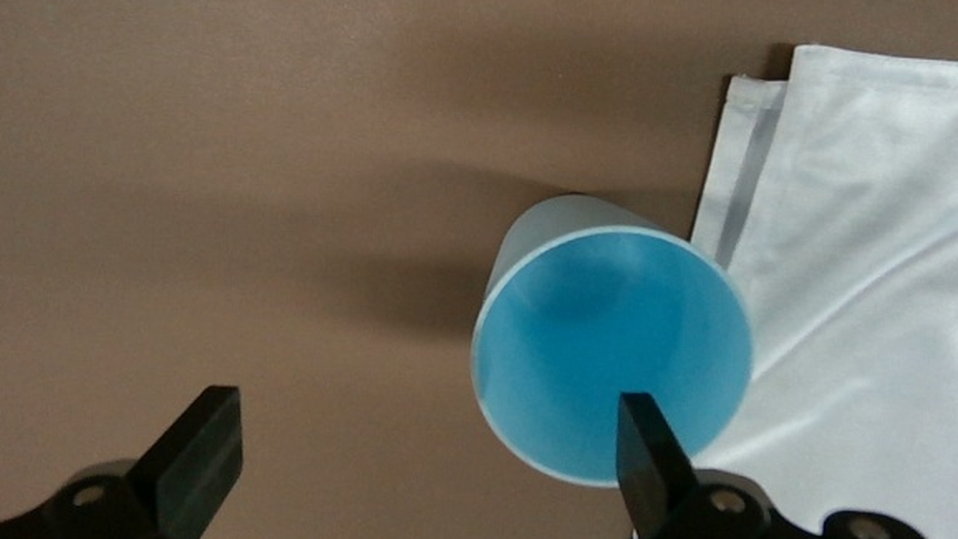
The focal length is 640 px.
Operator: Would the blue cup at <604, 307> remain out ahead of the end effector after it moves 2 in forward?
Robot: Yes
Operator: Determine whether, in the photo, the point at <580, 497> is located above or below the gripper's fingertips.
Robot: Below
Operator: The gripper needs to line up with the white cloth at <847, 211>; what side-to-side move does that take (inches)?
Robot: Right: 6 in
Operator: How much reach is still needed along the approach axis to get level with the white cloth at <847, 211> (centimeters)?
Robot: 9 cm
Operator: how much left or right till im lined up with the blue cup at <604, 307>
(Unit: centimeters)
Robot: Right: 6 cm
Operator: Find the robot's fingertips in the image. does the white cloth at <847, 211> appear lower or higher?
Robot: Higher
